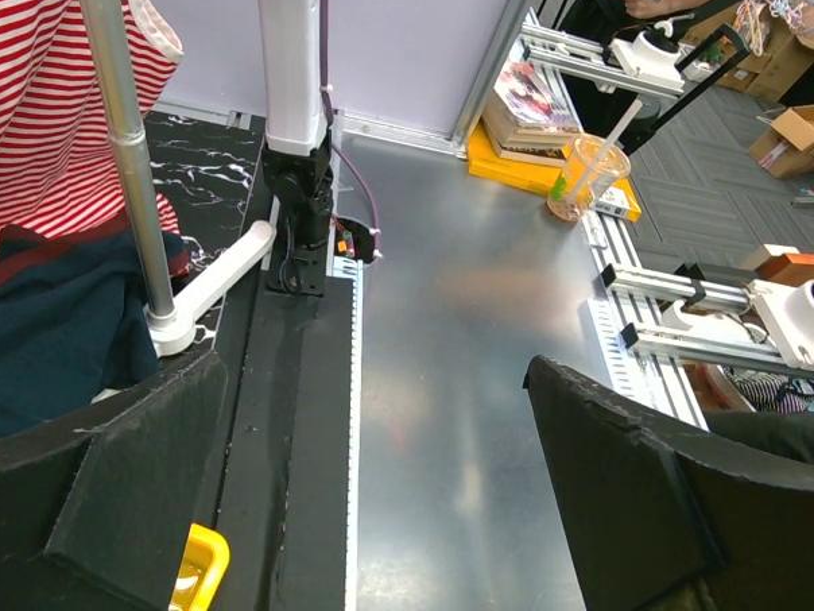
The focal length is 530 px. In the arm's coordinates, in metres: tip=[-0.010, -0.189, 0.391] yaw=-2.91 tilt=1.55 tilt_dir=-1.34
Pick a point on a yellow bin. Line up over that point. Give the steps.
Yellow bin: at (208, 550)
Spot straight below the gripper: (266, 592)
Offset right in the picture ≈ -0.052 m
Offset up in the picture ≈ 0.016 m
Picture right, in the arm's axes = (cos(yaw), sin(yaw)) = (cos(-2.91), sin(-2.91)) = (-0.973, -0.230)
Picture up, in the arm's axes = (-sin(yaw), cos(yaw)) = (0.230, -0.973)
Move = offset right * picture right + offset up * picture up = -0.052 * (-0.973, -0.230) + 0.016 * (0.230, -0.973) = (0.054, -0.004) m
Goal = tip + move = (-0.010, -0.189) + (0.054, -0.004) = (0.044, -0.193) m
Length of the move = sqrt(0.054^2 + (-0.004)^2) = 0.054 m
Lined up before moving (within 0.02 m)? 0.054 >= 0.02, so no
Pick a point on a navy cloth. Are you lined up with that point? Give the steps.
Navy cloth: at (49, 327)
Spot straight below the gripper: (266, 592)
Offset right in the picture ≈ -0.204 m
Offset up in the picture ≈ 0.158 m
Picture right, in the arm's axes = (cos(yaw), sin(yaw)) = (cos(-2.91), sin(-2.91)) = (-0.973, -0.230)
Picture up, in the arm's axes = (-sin(yaw), cos(yaw)) = (0.230, -0.973)
Move = offset right * picture right + offset up * picture up = -0.204 * (-0.973, -0.230) + 0.158 * (0.230, -0.973) = (0.235, -0.107) m
Goal = tip + move = (-0.010, -0.189) + (0.235, -0.107) = (0.225, -0.296) m
Length of the move = sqrt(0.235^2 + (-0.107)^2) = 0.258 m
Lined up (within 0.02 m)? 0.258 >= 0.02, so no
